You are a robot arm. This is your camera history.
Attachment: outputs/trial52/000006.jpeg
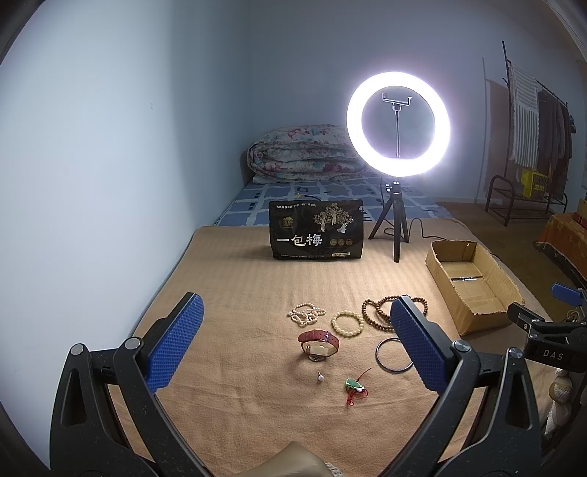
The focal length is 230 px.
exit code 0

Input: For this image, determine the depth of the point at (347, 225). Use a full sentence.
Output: The point at (347, 225) appears at a camera distance of 551 mm.
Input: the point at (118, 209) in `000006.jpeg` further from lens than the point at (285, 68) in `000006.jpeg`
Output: nope
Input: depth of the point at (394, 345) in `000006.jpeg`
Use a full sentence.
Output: The depth of the point at (394, 345) in `000006.jpeg` is 331 mm.
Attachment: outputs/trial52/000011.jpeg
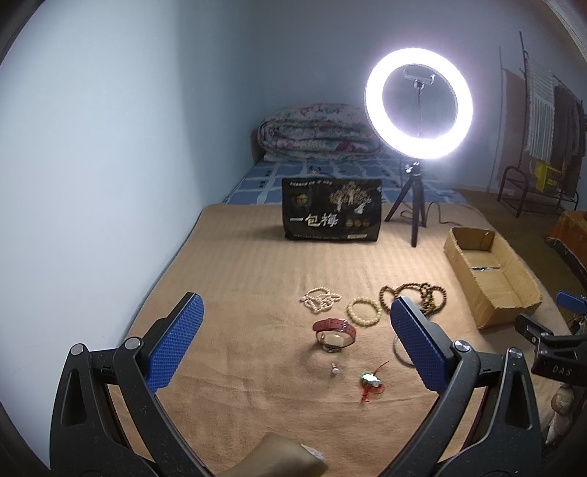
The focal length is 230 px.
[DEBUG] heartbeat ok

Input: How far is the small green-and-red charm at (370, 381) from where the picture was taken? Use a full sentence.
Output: From the lens, the small green-and-red charm at (370, 381) is about 253 mm away.
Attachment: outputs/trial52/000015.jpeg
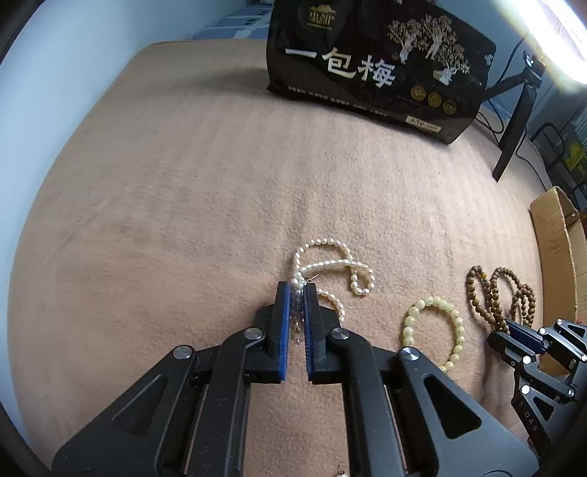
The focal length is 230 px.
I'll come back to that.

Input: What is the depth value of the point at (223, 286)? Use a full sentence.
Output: The point at (223, 286) sits 133 mm from the camera.
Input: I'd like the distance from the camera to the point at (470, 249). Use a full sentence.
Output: The camera sees the point at (470, 249) at a depth of 160 mm.
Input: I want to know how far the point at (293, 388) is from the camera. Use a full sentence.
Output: Relative to the camera, the point at (293, 388) sits at a depth of 114 mm.
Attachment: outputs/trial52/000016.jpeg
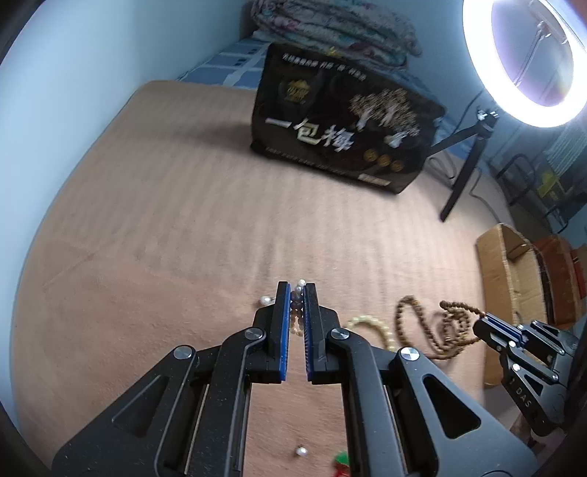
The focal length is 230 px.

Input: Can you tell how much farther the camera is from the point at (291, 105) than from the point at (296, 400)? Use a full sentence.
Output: The depth gap between the point at (296, 400) and the farther point at (291, 105) is 74 mm.
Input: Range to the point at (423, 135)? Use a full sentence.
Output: The z-distance from the camera to the point at (423, 135) is 238 mm.
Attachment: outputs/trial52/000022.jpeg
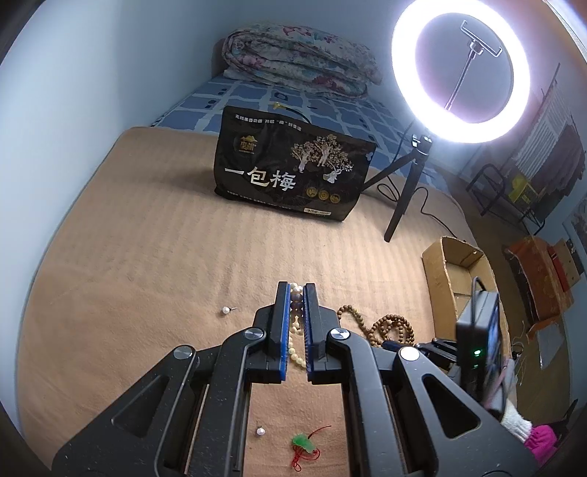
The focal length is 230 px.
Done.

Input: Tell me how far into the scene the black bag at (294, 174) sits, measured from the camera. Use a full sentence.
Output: The camera sees the black bag at (294, 174) at a depth of 341 mm.
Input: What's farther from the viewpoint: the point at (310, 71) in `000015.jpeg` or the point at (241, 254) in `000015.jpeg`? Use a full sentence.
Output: Comparing the point at (310, 71) in `000015.jpeg` with the point at (241, 254) in `000015.jpeg`, the object at greater depth is the point at (310, 71) in `000015.jpeg`.
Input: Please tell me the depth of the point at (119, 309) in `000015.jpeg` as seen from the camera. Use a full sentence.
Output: Seen from the camera, the point at (119, 309) in `000015.jpeg` lies at a depth of 117 mm.
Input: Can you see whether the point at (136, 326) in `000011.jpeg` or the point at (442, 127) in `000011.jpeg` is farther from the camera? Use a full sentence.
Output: In terms of distance to the camera, between the point at (136, 326) in `000011.jpeg` and the point at (442, 127) in `000011.jpeg` the larger belongs to the point at (442, 127) in `000011.jpeg`.
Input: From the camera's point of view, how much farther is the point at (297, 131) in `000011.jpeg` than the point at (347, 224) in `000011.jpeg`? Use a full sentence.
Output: How much farther the point at (297, 131) in `000011.jpeg` is than the point at (347, 224) in `000011.jpeg` from the camera: 613 mm.
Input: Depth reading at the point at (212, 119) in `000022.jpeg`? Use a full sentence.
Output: The z-distance from the camera to the point at (212, 119) in `000022.jpeg` is 545 mm.
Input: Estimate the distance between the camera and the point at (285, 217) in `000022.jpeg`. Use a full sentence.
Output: The point at (285, 217) in `000022.jpeg` has a depth from the camera of 373 mm.
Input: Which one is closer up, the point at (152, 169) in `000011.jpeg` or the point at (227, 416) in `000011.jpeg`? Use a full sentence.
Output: The nearer to the camera, of the point at (152, 169) in `000011.jpeg` and the point at (227, 416) in `000011.jpeg`, is the point at (227, 416) in `000011.jpeg`.
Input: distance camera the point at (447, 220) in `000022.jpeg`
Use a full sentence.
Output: The camera sees the point at (447, 220) in `000022.jpeg` at a depth of 526 mm.
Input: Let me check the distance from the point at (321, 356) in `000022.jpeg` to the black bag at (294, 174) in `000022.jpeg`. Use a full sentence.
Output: Measured in 3D, the distance from the point at (321, 356) in `000022.jpeg` to the black bag at (294, 174) in `000022.jpeg` is 303 mm.
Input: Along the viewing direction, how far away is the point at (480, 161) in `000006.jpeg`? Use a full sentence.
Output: The camera sees the point at (480, 161) in `000006.jpeg` at a depth of 1581 mm.
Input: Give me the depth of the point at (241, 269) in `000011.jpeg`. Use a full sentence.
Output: The camera is separated from the point at (241, 269) in `000011.jpeg` by 473 mm.
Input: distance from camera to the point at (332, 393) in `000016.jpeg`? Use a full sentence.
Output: The photo places the point at (332, 393) in `000016.jpeg` at a depth of 170 mm.
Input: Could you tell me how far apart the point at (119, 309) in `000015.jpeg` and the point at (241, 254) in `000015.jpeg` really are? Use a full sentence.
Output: Going straight from the point at (119, 309) in `000015.jpeg` to the point at (241, 254) in `000015.jpeg` covers 98 mm.
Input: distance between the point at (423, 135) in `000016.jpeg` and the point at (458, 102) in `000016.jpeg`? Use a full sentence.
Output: The actual distance between the point at (423, 135) in `000016.jpeg` and the point at (458, 102) in `000016.jpeg` is close to 1655 mm.
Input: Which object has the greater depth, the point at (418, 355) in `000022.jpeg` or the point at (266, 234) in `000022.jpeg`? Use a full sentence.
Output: Given the point at (418, 355) in `000022.jpeg` and the point at (266, 234) in `000022.jpeg`, the farther one from the lens is the point at (266, 234) in `000022.jpeg`.
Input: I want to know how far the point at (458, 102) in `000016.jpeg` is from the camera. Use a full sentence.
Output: The range from the camera to the point at (458, 102) in `000016.jpeg` is 1136 mm.
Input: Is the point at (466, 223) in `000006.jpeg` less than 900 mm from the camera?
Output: nope
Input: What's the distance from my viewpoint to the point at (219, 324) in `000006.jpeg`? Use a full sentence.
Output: The point at (219, 324) in `000006.jpeg` is at a depth of 399 mm.
